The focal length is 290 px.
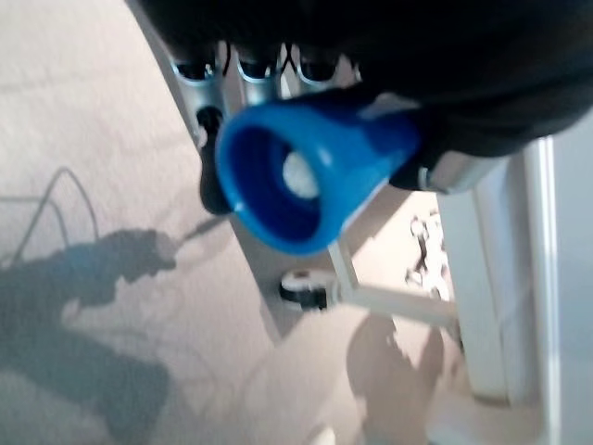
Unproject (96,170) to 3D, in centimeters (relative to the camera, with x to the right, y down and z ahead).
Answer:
(-32.0, -10.7, 45.4)

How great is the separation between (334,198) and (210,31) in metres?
0.05

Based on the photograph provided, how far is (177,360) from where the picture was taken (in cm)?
54.7

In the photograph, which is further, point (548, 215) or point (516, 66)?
point (548, 215)

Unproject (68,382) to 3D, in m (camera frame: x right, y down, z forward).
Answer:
(-0.349, 0.213, 0.432)

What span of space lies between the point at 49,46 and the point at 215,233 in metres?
0.37

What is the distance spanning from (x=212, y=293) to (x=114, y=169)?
281 mm

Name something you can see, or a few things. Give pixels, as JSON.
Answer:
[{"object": "small castor", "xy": [306, 288]}]

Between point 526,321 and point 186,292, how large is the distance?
0.52m

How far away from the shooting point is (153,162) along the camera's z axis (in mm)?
510

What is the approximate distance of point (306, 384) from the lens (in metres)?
0.78

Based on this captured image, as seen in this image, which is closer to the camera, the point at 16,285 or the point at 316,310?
the point at 16,285

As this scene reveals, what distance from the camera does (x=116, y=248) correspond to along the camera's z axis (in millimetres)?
474

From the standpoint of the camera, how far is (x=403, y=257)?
1.14 metres

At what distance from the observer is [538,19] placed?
1.86 inches

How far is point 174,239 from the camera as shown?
53.7cm

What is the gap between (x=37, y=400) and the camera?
16.00 inches

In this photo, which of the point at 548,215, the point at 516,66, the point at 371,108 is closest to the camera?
the point at 516,66
